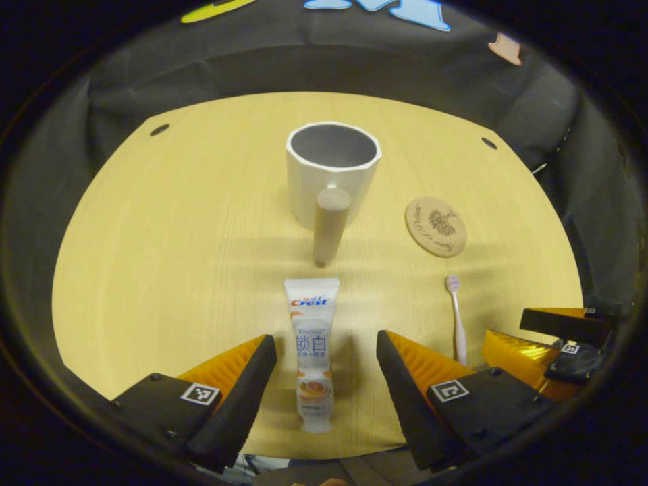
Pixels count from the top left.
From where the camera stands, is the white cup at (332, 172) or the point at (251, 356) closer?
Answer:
the point at (251, 356)
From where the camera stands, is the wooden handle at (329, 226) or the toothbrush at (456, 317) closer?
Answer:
the wooden handle
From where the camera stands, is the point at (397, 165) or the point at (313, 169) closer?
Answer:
the point at (313, 169)
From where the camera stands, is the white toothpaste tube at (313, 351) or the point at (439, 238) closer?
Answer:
the white toothpaste tube at (313, 351)
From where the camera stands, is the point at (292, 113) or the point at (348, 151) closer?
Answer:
the point at (348, 151)
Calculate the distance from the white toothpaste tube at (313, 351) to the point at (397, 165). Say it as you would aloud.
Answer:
thirty-three centimetres
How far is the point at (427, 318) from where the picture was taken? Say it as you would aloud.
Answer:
twenty-one centimetres
